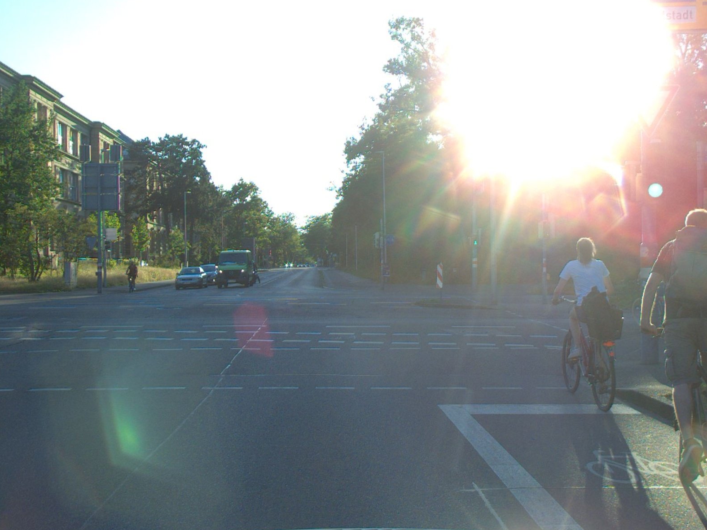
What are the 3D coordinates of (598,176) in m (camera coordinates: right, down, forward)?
(17.49, -6.04, 51.97)

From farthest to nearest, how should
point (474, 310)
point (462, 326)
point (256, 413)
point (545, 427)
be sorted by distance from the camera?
point (474, 310)
point (462, 326)
point (256, 413)
point (545, 427)

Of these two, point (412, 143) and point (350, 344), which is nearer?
point (350, 344)

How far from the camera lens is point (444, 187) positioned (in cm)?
4329

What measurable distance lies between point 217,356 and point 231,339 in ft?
8.71

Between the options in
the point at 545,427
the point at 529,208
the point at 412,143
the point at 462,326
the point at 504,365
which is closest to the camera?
the point at 545,427

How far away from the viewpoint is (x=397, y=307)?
23.8m

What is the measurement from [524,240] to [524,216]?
1.41 m

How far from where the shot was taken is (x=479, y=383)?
9.34m

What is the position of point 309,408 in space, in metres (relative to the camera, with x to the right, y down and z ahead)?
(-0.47, 1.44, 7.64)

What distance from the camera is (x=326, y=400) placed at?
809 cm

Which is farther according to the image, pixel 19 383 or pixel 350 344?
pixel 350 344

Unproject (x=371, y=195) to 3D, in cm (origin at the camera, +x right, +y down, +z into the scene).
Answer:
(137, -486, 5327)

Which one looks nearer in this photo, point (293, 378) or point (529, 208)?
point (293, 378)

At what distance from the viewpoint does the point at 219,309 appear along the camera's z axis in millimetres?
22707

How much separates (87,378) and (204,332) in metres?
6.31

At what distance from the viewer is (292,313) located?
2121 centimetres

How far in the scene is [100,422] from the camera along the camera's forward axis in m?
6.90

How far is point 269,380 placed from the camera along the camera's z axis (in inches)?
372

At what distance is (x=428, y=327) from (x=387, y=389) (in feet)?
26.4

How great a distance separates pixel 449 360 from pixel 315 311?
1089 cm

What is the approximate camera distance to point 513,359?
11.5m

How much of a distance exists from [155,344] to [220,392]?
18.0ft
